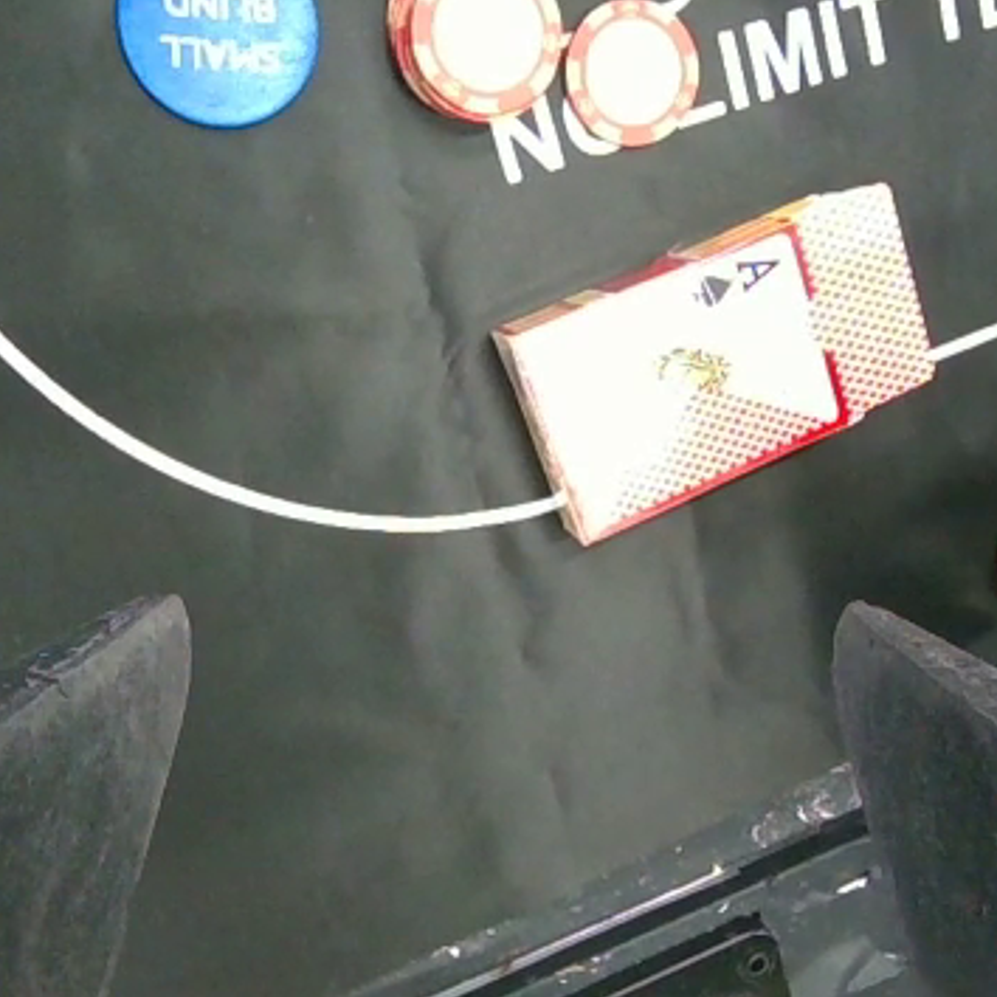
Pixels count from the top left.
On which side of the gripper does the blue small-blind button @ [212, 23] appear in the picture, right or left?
Left
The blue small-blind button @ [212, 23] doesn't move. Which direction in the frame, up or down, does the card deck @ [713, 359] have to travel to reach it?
Up
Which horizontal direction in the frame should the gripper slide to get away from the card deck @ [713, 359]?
Left
